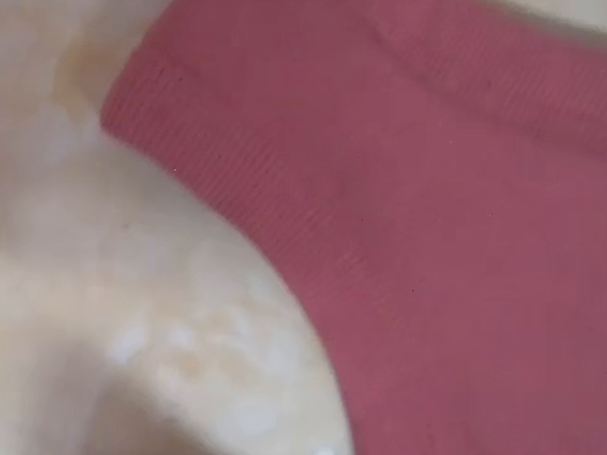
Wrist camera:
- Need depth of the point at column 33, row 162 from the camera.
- 15.3 centimeters.
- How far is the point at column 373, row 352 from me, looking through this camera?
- 17.1 centimeters.
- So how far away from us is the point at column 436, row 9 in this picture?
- 17.5 centimeters.
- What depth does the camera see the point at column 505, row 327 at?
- 17.7 centimeters.
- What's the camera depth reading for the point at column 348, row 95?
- 17.0 centimeters.
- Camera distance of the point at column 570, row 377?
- 18.0 centimeters.
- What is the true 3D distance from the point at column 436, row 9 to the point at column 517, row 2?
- 1.8 centimeters.
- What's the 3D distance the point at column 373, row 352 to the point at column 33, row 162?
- 9.7 centimeters.
